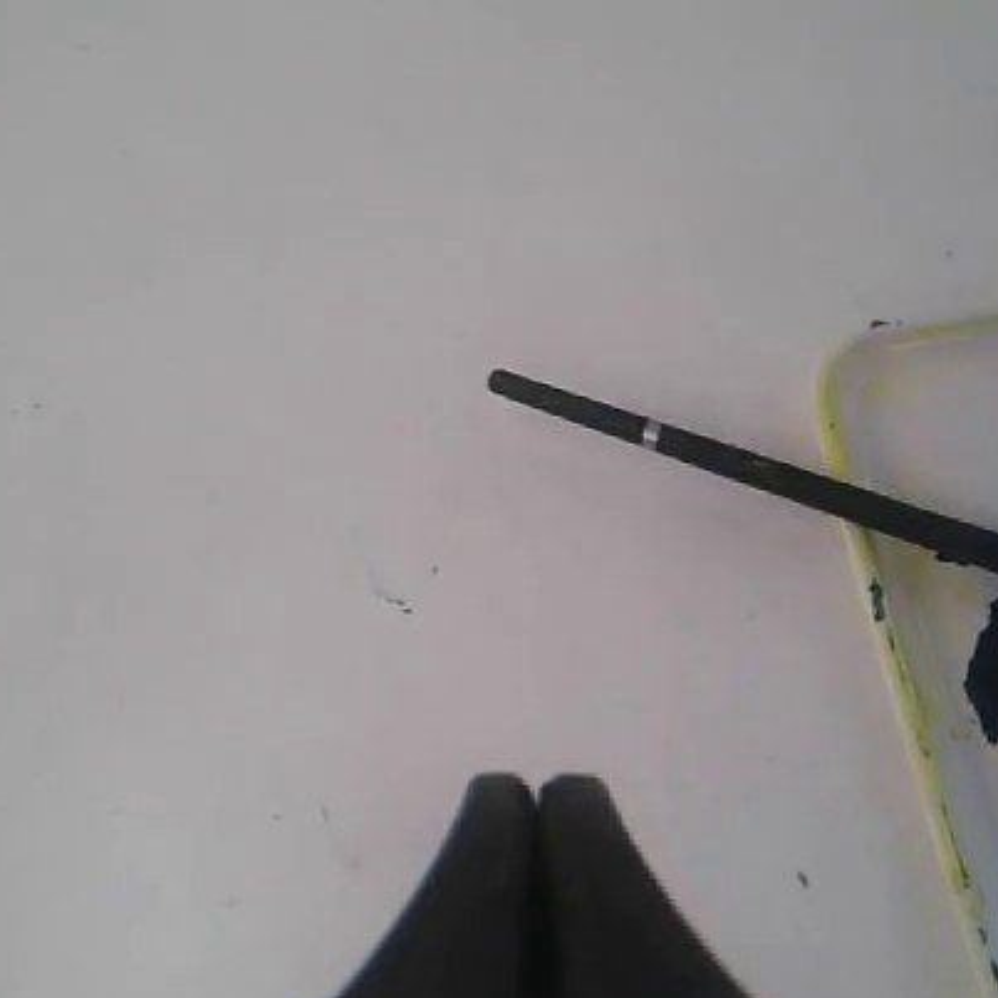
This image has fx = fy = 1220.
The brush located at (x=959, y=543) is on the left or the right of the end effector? right
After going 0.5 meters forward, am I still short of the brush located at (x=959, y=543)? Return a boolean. False
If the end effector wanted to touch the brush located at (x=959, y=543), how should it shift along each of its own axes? Right 0.134 meters / down 0.063 meters / forward 0.253 meters
